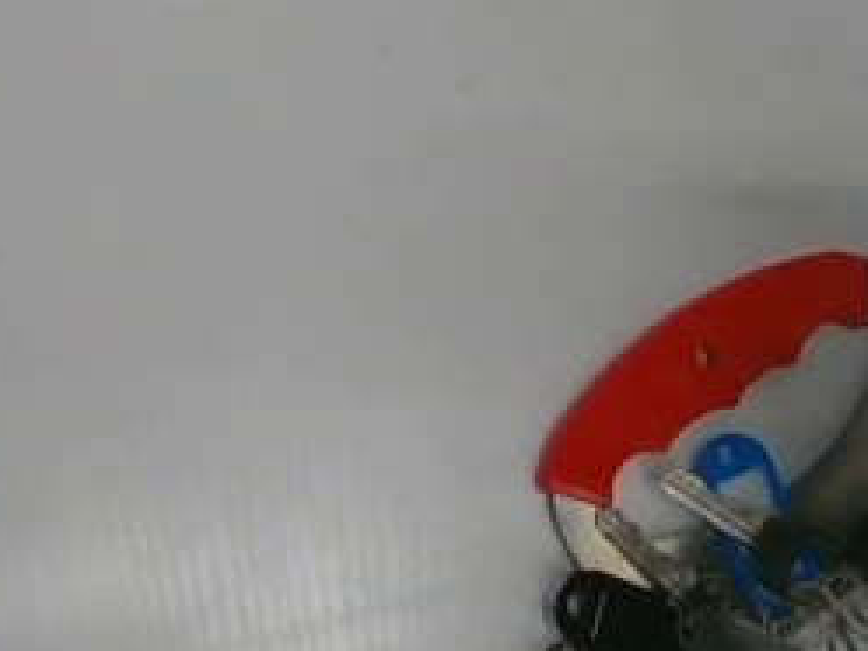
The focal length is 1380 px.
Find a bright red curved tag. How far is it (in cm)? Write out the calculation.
Location: (750, 327)
Opposite edges: (667, 316), (728, 405)
Size in pixels = sqrt((728 - 667)^2 + (405 - 316)^2) = 108 px
True size: about 2.9 cm
Depth = focal length * true size / size in pixels = 1380 * 2.9 / 108 = 37.1 cm
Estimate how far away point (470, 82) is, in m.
0.35
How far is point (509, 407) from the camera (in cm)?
34.9
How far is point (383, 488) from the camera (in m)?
0.34
